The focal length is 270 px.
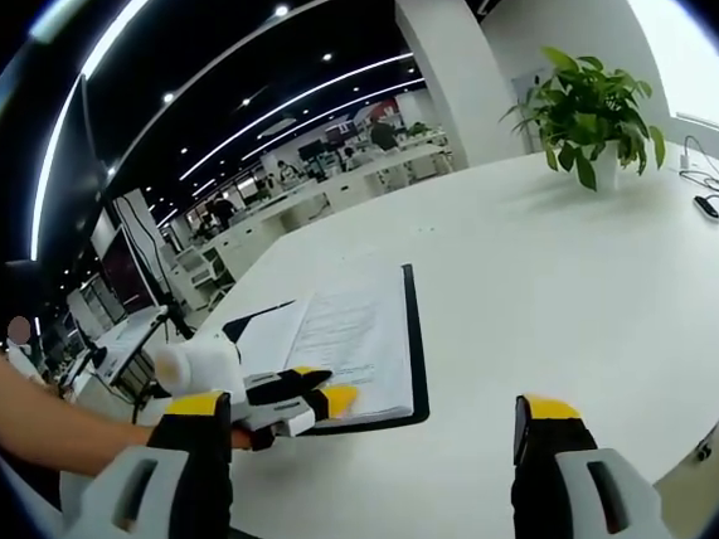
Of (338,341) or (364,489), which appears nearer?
(364,489)

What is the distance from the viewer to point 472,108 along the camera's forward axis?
7.226 ft

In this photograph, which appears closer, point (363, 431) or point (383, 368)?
point (363, 431)

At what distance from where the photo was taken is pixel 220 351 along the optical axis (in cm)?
18.2

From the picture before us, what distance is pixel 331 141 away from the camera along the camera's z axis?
489.2 cm

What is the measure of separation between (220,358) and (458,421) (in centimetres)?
21.3

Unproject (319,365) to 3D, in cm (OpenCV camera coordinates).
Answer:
(-5.5, 12.9, 33.7)

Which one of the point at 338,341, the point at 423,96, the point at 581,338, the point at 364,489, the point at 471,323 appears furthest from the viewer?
the point at 423,96

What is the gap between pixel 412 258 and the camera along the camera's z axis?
1.693 feet

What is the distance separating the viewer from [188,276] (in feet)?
9.698

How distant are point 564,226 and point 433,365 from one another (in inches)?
14.80

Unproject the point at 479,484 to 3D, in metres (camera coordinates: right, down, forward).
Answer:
(0.093, 0.167, 0.141)

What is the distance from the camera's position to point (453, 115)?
2.270m

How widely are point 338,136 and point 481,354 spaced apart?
211.45 inches

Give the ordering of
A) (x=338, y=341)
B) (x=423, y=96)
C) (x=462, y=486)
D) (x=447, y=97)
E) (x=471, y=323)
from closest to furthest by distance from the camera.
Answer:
(x=462, y=486)
(x=471, y=323)
(x=338, y=341)
(x=447, y=97)
(x=423, y=96)

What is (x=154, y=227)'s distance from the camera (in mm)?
3667

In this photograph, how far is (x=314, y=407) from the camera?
22.7cm

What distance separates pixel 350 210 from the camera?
1.138 m

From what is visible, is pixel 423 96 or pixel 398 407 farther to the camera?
pixel 423 96

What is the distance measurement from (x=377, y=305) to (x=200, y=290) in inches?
134.74

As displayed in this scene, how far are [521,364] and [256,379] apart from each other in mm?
288

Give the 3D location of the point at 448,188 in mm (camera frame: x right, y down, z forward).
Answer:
(310, -288, 865)

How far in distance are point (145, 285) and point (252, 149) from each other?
6.033 metres
